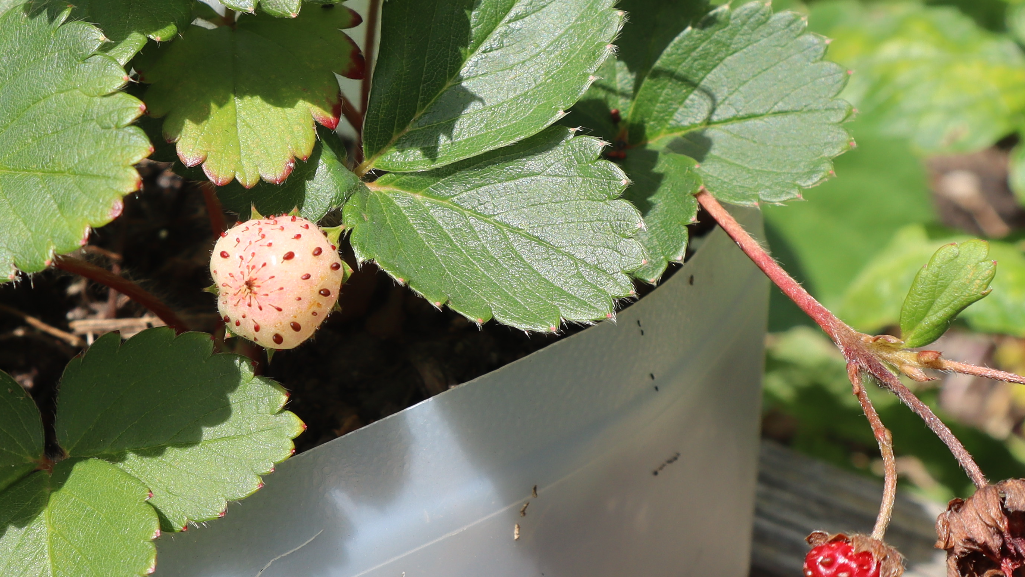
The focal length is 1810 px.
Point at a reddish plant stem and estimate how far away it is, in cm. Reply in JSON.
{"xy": [838, 335], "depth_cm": 19.2}
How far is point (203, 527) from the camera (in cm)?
19.1
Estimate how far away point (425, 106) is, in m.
0.199
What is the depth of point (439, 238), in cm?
19.0
